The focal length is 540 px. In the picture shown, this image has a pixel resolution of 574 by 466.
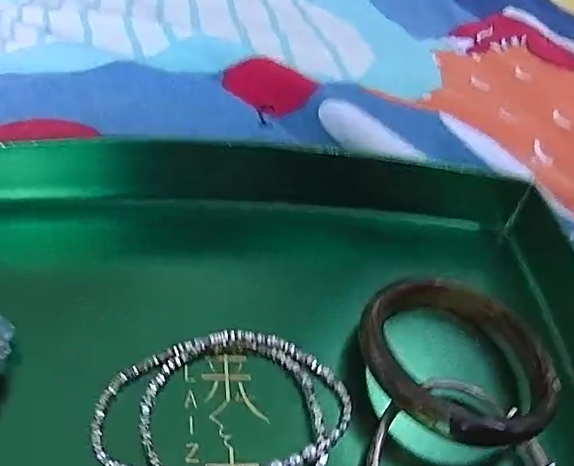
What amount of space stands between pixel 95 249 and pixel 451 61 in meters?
0.321

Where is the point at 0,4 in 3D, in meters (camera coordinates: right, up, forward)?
(-0.247, 0.228, 0.416)

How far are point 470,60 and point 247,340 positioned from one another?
332mm

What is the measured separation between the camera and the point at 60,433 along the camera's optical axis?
14.0cm

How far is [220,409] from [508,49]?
388 millimetres

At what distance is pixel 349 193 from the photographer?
0.233 metres

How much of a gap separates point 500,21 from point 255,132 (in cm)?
31.6

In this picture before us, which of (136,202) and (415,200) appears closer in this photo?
(136,202)

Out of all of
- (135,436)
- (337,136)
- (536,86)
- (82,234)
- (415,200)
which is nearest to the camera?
(135,436)

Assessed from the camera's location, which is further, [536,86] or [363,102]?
[536,86]

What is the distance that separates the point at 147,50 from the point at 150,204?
0.154m

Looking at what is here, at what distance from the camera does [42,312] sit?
172mm

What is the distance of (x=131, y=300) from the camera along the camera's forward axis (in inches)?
7.19

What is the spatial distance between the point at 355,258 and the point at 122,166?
101mm

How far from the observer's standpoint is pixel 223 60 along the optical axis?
0.311m

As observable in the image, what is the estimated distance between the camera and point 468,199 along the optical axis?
24.2cm

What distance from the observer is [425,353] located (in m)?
0.189

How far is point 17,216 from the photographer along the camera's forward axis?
0.203m

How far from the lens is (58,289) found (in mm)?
180

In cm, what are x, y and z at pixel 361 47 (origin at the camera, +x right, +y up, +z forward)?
(5.9, 14.4, 39.4)

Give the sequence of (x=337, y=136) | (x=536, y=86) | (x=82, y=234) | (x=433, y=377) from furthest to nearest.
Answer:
(x=536, y=86)
(x=337, y=136)
(x=82, y=234)
(x=433, y=377)

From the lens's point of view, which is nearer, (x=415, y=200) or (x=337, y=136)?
(x=415, y=200)

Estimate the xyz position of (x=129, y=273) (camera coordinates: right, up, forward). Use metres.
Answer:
(-0.058, -0.014, 0.192)
